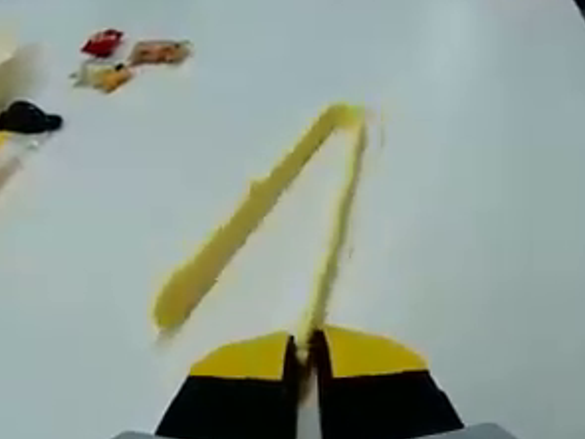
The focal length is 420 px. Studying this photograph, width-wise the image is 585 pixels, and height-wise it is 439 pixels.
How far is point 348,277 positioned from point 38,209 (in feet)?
0.455

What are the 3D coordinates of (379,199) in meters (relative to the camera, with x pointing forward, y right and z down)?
(0.175, 0.037, -0.008)

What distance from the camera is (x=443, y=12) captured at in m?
0.347

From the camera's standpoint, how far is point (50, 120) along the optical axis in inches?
8.24

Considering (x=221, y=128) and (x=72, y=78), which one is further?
(x=72, y=78)

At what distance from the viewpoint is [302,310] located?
5.46 inches

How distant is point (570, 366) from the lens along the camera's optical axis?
11.5 centimetres

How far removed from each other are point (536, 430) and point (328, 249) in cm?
10.0

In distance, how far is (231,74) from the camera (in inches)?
10.04

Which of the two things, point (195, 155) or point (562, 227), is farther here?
point (195, 155)

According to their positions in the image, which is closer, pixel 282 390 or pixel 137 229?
pixel 282 390

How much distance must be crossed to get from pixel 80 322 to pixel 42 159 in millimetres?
108

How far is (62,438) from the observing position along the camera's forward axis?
0.102m

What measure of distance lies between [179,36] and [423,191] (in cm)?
23.5

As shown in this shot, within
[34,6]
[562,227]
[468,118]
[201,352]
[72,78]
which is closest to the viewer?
[201,352]

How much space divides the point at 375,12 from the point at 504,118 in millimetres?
181

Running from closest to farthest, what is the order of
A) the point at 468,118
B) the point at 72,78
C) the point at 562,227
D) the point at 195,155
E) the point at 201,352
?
the point at 201,352 < the point at 562,227 < the point at 195,155 < the point at 468,118 < the point at 72,78

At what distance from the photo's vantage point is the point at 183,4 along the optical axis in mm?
365

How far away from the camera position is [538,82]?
0.251m

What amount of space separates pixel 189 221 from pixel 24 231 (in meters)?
0.077

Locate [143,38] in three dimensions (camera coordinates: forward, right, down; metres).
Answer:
(0.304, -0.123, -0.142)

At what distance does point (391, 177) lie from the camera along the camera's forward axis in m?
0.185

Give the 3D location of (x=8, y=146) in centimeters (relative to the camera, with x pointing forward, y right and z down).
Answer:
(20.2, -16.5, -3.4)
